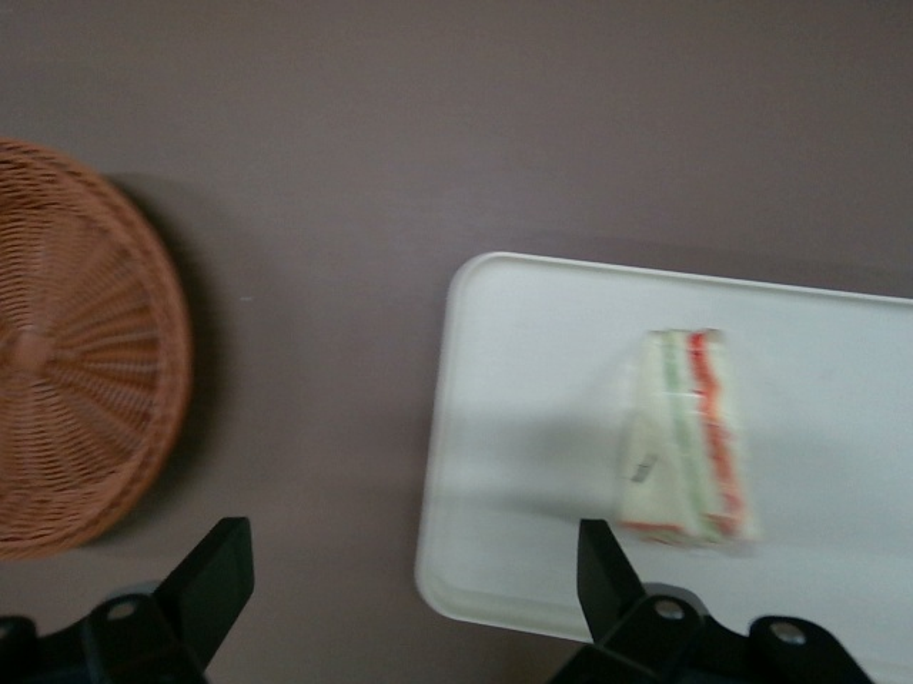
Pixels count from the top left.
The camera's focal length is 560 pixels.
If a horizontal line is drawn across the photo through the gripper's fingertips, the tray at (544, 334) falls above it.
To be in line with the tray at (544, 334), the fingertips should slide 7.2cm to the right.
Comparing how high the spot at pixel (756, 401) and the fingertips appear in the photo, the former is higher.
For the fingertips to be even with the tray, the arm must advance 22.9cm.
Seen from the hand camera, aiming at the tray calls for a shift up.
